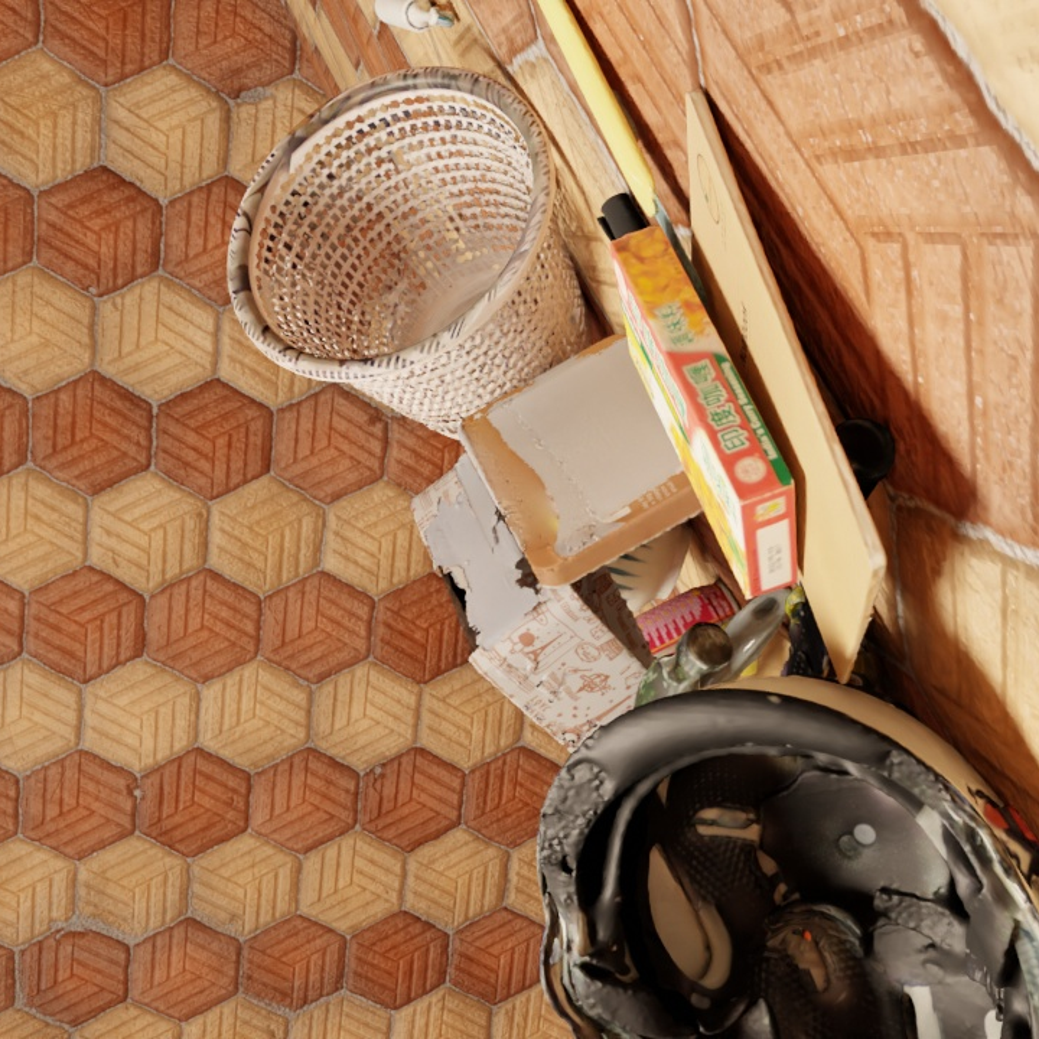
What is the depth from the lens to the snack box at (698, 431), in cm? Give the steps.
Opposite edges: (618, 236), (792, 584)
Physical size across the line of sight: about 17.1 cm
Size in pixels = sqrt((792 - 618)^2 + (584 - 236)^2) = 389 px
Focal length: about 1320 px
Depth = focal length * physical size / size in pixels = 1320 * 17.1 / 389 = 58.0 cm
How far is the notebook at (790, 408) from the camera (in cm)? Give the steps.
Opposite edges: (689, 94), (865, 637)
Physical size across the line of sight: about 23.1 cm
Size in pixels = sqrt((865 - 689)^2 + (637 - 94)^2) = 571 px
Depth = focal length * physical size / size in pixels = 1320 * 23.1 / 571 = 53.4 cm
